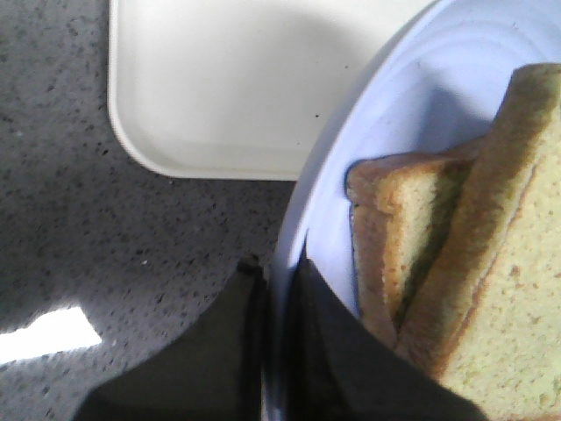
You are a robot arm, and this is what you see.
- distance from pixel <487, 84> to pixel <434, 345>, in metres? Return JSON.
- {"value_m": 0.103}
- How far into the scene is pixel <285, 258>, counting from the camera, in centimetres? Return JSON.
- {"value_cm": 10.7}
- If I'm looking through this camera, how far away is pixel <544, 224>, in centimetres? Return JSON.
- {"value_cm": 13.8}
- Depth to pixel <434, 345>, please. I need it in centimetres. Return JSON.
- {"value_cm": 13.7}
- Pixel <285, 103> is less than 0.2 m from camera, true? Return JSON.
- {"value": false}
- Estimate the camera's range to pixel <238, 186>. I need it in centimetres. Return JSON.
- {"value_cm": 24.9}
